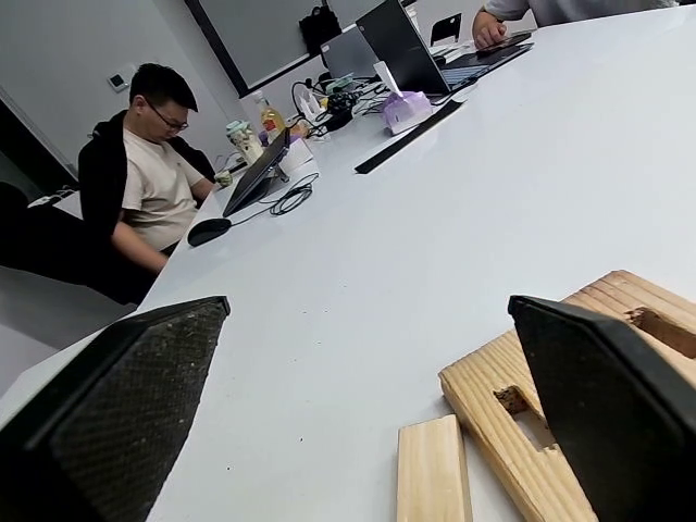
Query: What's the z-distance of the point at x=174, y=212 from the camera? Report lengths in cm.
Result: 114.7 cm.
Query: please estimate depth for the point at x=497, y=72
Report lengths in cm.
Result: 80.6 cm.
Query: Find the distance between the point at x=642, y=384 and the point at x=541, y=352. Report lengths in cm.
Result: 2.8 cm.
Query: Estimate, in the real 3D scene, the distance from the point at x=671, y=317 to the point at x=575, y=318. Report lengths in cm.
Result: 14.6 cm.
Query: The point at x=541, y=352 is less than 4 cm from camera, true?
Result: No.
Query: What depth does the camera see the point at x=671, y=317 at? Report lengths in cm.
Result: 16.5 cm.
